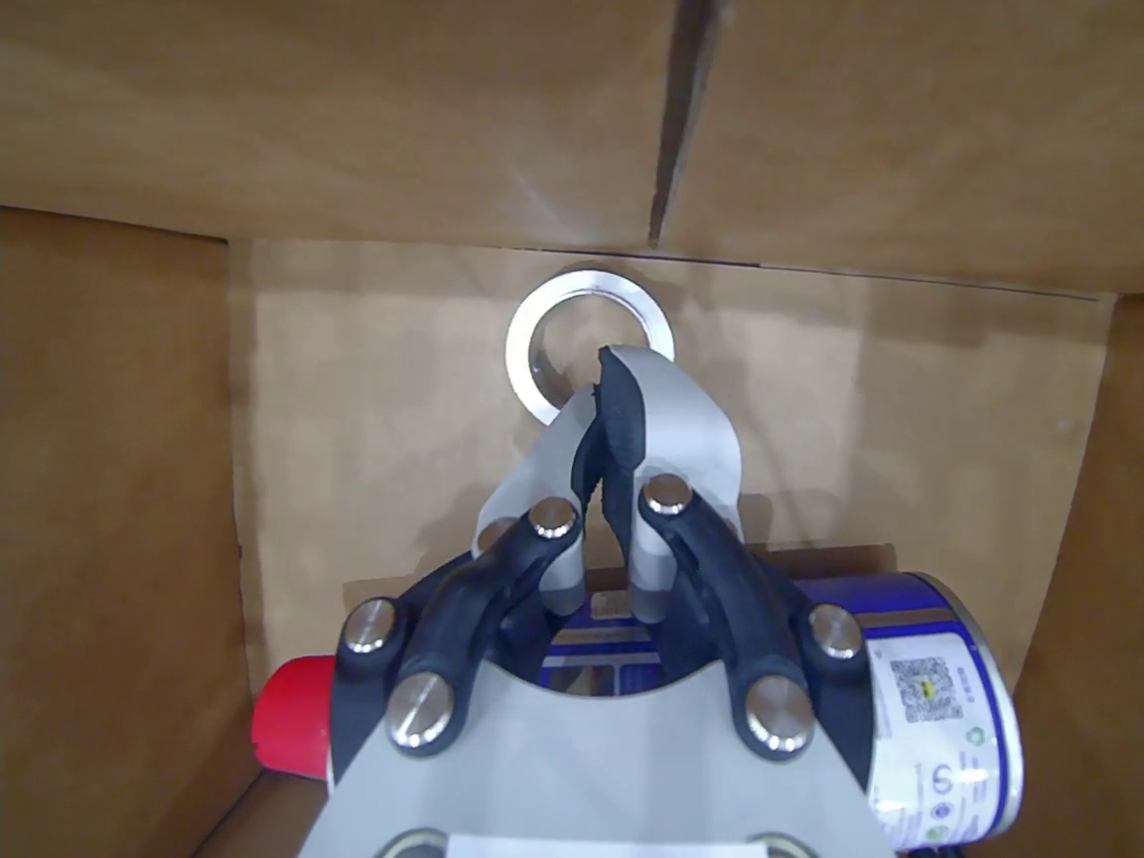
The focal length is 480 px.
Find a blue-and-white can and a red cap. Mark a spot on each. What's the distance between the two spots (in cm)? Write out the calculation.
Blue-and-white can: pixel (933, 702), depth ~ 9.8 cm
Red cap: pixel (288, 718), depth ~ 13.0 cm
Offset across the image ~ 16.8 cm
Depth offset = 13.0 - 9.8 = 3.2 cm
Distance = sqrt(offset across the image**2 + depth offset**2) = sqrt(16.8**2 + 3.2**2) = 17.1 cm
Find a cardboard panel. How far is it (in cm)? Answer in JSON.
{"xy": [118, 423], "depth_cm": 12.5}
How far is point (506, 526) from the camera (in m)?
0.084
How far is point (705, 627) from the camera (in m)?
0.071
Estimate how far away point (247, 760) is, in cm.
17.7
